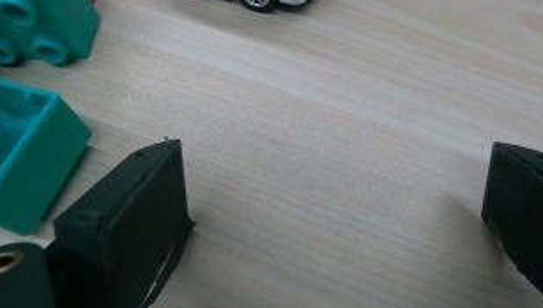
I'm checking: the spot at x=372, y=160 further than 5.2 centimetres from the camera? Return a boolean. true
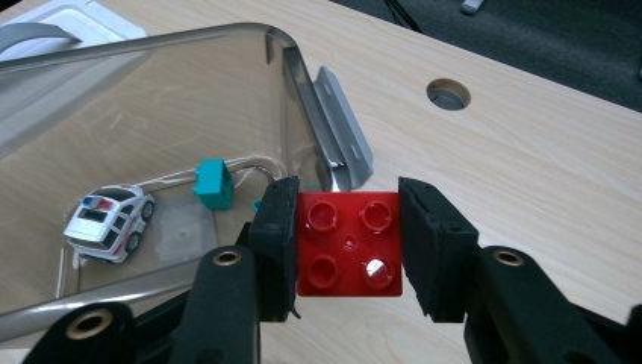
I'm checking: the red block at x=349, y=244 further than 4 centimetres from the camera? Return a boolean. true
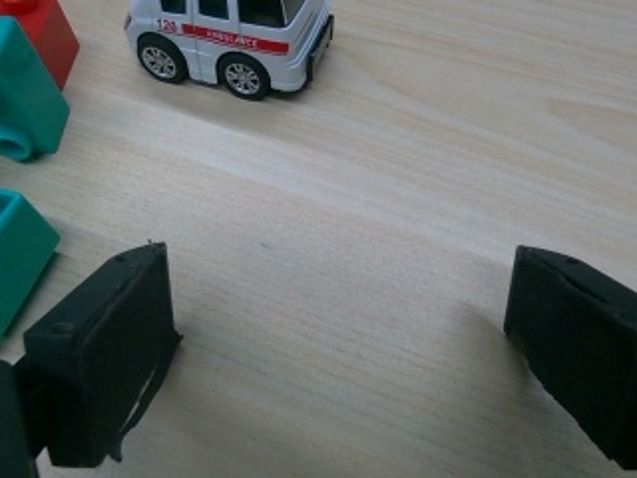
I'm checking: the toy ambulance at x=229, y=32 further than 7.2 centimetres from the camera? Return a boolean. true
